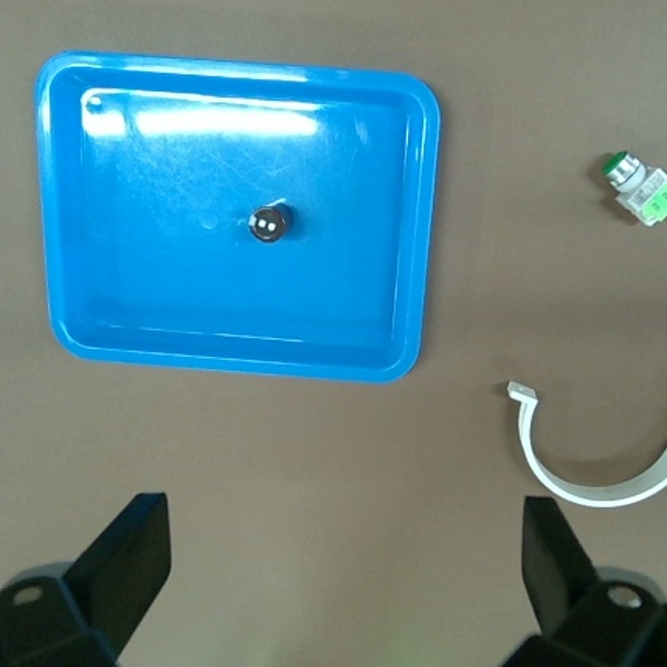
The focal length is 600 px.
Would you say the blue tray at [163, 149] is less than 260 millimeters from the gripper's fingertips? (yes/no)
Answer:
no
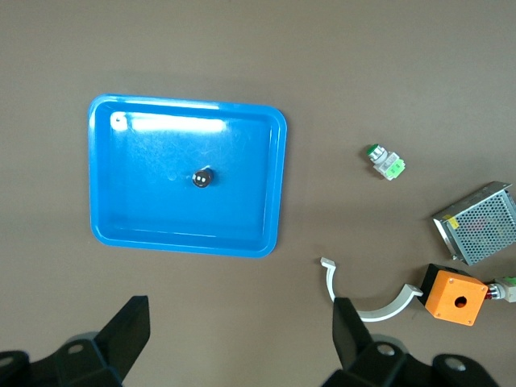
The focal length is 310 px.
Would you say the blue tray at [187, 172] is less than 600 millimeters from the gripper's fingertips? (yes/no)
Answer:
yes
